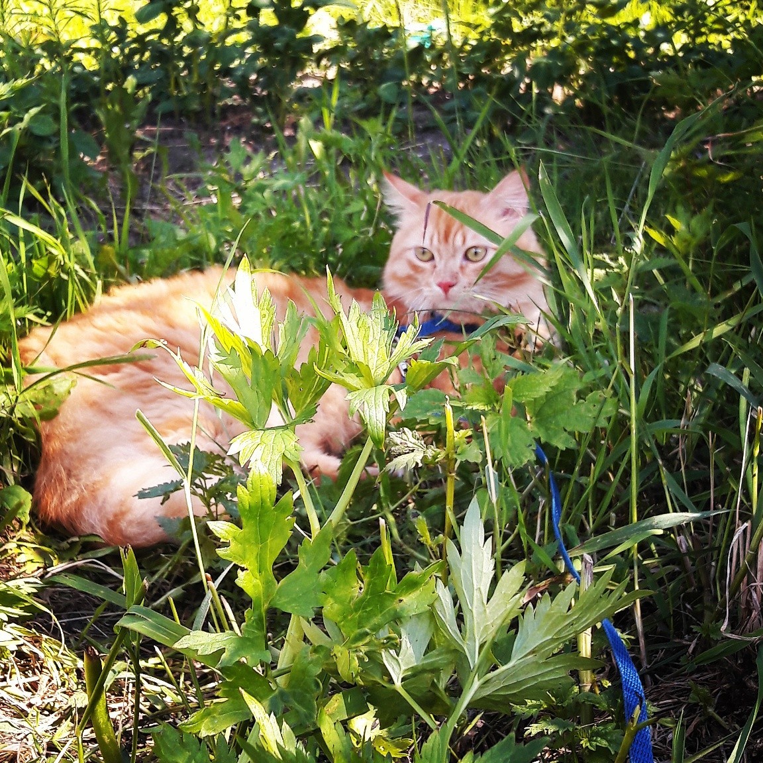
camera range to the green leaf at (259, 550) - 22.1 in
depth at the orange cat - 37.0 in
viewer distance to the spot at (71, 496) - 31.4 in
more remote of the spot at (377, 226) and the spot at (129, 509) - the spot at (377, 226)
